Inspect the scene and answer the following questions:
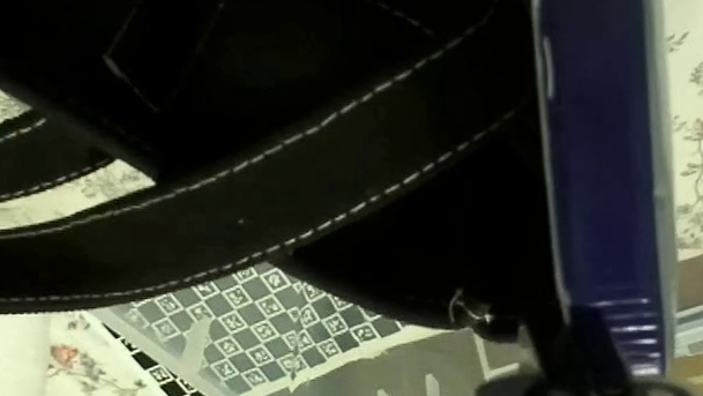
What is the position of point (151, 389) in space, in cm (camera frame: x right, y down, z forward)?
(-19.3, 18.7, 82.8)

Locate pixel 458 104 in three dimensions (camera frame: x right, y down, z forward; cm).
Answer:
(2.9, -2.5, 22.4)

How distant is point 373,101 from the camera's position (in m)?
0.22

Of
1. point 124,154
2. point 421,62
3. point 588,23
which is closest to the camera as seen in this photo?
point 588,23

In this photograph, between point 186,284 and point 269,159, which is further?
point 186,284

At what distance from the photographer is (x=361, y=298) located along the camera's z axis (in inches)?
10.98

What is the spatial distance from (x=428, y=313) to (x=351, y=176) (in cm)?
6.7

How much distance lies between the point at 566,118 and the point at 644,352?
0.154ft

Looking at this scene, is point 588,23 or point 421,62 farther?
point 421,62

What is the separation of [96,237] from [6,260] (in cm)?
4.3

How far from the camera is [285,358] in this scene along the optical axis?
17.66 inches

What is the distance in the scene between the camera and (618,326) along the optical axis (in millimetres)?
157

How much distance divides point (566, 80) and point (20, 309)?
0.687 feet

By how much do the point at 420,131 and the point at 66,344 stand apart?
0.64 meters

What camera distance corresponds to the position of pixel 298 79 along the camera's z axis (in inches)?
11.14

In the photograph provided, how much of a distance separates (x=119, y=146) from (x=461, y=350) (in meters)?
0.24

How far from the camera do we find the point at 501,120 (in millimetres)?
228

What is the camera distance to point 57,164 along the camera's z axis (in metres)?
0.27

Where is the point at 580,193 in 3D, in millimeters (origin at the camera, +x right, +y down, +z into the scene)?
(43, -1, 156)

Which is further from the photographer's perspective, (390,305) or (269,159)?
(390,305)

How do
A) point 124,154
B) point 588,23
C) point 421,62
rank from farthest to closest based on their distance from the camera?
1. point 124,154
2. point 421,62
3. point 588,23

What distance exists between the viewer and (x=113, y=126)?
253mm

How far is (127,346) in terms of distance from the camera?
2.556 feet
